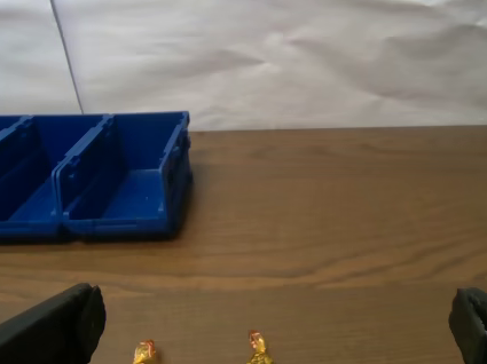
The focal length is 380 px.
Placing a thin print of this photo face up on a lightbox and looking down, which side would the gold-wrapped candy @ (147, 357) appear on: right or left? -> left
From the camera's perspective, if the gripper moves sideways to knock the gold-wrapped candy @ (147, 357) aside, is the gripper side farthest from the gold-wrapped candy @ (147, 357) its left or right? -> right
